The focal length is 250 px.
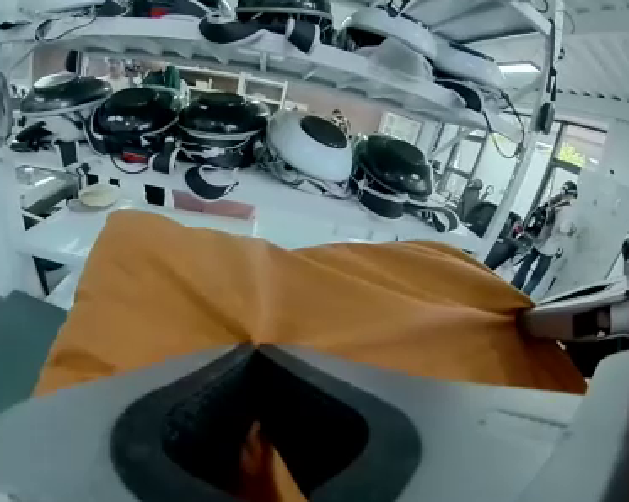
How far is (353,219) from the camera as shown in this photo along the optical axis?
2.606 feet

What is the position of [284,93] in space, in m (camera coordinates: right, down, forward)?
(-0.509, -3.289, 4.732)

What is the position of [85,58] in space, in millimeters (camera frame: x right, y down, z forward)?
(-1100, -978, 725)

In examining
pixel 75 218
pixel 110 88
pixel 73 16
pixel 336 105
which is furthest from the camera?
pixel 336 105

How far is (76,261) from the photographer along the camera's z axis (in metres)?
0.726

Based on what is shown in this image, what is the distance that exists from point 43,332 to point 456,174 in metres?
6.041

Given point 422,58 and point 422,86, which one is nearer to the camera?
point 422,58

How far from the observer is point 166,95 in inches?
28.74

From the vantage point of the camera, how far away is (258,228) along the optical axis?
55.00 inches

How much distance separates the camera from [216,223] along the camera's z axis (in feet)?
4.237

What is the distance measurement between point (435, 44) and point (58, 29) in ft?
3.635

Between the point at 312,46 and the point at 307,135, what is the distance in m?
0.299

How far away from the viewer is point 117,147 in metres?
0.576

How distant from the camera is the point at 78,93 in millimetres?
549

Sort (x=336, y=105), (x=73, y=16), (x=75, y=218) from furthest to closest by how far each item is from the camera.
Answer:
(x=336, y=105) → (x=75, y=218) → (x=73, y=16)

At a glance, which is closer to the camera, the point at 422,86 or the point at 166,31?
the point at 166,31

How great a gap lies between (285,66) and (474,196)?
377.2cm

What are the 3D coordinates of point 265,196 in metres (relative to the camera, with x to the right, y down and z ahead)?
(-0.137, -0.158, 0.713)

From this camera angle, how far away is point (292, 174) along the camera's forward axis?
0.773 metres

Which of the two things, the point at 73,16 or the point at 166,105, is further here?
the point at 166,105

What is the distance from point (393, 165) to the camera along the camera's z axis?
0.905m

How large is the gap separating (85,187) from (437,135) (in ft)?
6.312

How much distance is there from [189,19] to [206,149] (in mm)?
378
